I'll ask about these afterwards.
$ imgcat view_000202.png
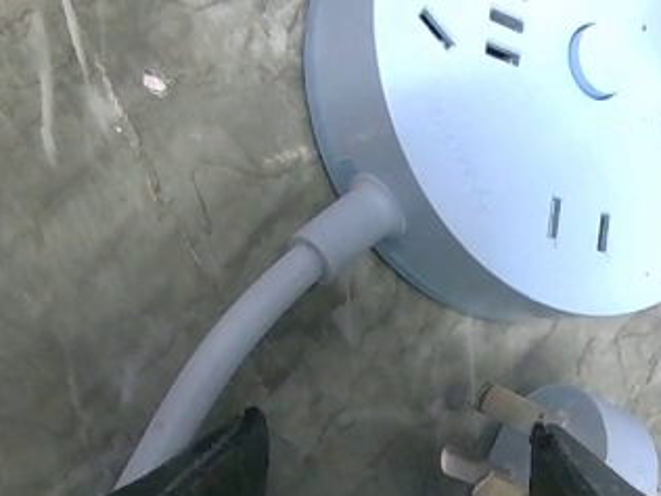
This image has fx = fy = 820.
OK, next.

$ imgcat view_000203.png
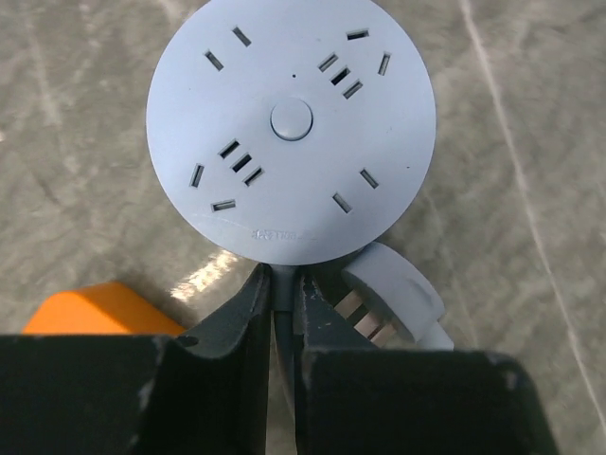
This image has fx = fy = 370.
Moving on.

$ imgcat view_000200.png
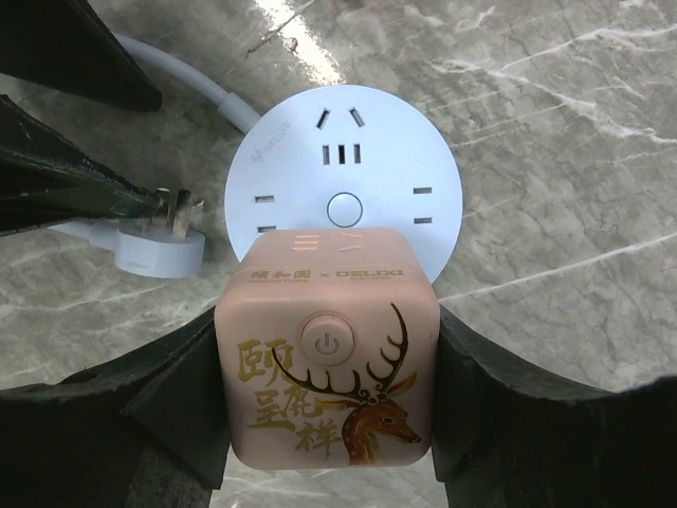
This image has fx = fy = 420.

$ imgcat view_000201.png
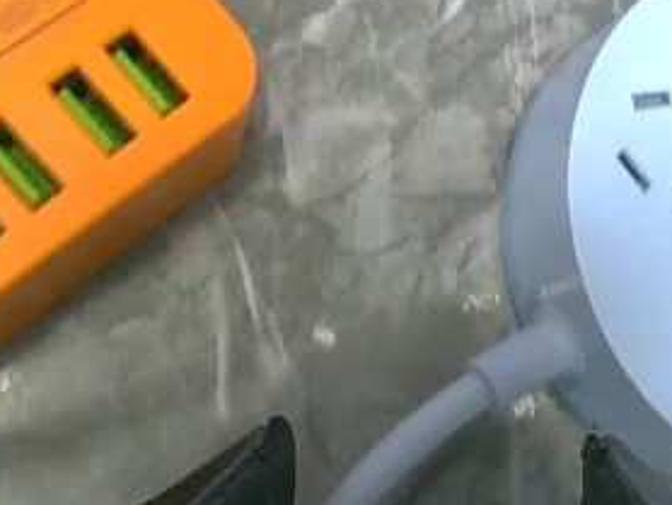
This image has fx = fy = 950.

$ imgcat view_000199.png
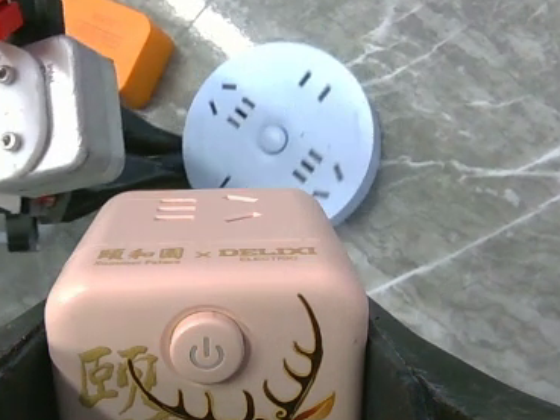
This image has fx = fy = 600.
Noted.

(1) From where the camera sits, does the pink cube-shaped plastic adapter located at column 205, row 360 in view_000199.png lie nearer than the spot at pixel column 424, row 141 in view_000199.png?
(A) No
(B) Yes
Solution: (B)
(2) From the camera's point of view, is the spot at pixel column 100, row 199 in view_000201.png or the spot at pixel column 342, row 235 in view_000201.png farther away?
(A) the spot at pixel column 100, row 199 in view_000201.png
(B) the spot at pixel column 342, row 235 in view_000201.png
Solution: (B)
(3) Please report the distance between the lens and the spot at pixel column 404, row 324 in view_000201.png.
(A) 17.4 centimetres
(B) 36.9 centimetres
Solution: (A)
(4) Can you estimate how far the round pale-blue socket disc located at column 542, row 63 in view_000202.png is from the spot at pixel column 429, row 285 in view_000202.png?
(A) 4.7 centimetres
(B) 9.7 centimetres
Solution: (A)
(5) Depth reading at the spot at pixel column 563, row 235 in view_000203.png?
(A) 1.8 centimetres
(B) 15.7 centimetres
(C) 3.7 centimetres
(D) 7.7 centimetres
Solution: (B)
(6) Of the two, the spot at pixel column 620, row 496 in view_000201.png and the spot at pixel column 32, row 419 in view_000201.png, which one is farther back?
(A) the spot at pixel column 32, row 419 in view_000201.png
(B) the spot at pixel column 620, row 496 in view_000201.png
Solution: (A)
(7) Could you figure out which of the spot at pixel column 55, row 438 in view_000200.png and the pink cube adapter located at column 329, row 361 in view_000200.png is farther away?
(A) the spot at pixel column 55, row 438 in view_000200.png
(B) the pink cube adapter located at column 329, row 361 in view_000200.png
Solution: (B)
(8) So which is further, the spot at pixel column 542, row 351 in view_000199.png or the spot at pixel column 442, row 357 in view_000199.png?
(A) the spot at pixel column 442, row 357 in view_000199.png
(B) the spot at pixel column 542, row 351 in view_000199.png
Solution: (B)
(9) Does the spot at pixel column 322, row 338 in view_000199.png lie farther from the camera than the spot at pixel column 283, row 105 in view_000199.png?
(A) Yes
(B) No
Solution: (B)
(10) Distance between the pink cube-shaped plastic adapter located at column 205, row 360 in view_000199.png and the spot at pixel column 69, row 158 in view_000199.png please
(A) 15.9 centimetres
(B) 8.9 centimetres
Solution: (B)
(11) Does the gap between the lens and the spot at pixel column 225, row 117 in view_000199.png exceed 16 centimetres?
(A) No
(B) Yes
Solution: (B)
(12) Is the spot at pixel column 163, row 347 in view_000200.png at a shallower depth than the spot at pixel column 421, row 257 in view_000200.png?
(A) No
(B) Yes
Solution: (B)
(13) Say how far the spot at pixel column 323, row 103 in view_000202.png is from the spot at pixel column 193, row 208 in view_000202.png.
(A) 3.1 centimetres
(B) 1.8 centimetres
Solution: (A)
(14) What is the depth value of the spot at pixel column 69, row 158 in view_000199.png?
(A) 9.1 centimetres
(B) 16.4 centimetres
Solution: (B)
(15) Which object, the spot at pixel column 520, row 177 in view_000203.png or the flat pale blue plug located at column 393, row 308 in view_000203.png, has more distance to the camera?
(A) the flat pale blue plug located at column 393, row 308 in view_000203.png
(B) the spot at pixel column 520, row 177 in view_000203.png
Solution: (B)
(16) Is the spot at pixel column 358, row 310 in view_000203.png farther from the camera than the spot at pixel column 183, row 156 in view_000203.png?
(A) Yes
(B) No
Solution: (A)
